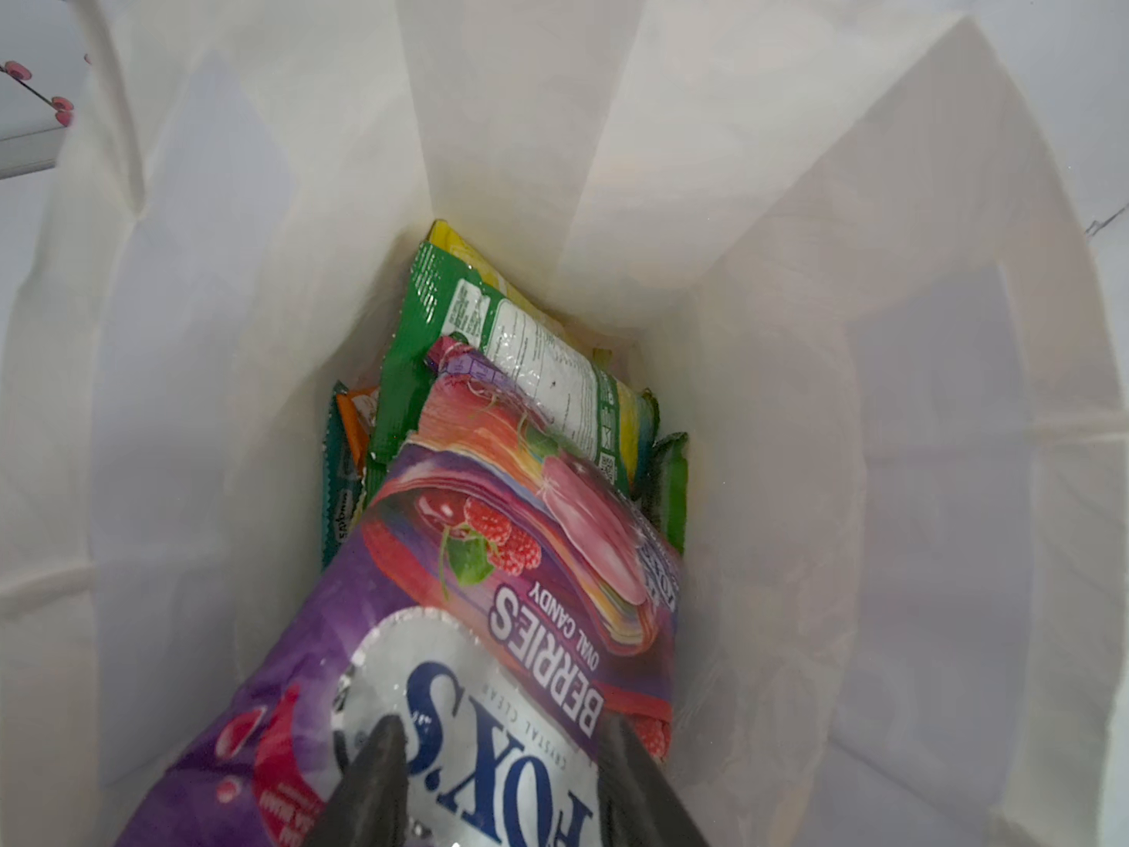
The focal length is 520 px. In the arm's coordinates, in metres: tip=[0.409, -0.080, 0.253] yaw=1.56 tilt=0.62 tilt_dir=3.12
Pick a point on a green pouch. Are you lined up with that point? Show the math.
Green pouch: pixel (452, 321)
Where the gripper would land if lowered straight down: (498, 686)
Offset right in the image ≈ -0.017 m
Offset up in the image ≈ 0.116 m
Image right, in the arm's axes = (cos(yaw), sin(yaw)) = (cos(1.56), sin(1.56)) = (0.011, 1.000)
Image up, in the arm's axes = (-sin(yaw), cos(yaw)) = (-1.000, 0.011)
Move = offset right * image right + offset up * image up = -0.017 * (0.011, 1.000) + 0.116 * (-1.000, 0.011) = (-0.116, -0.016) m
New position = tip + move = (0.409, -0.080) + (-0.116, -0.016) = (0.293, -0.096) m
Distance to move = sqrt((-0.116)^2 + (-0.016)^2) = 0.117 m
Lined up (within 0.02 m)? 0.117 >= 0.02, so no
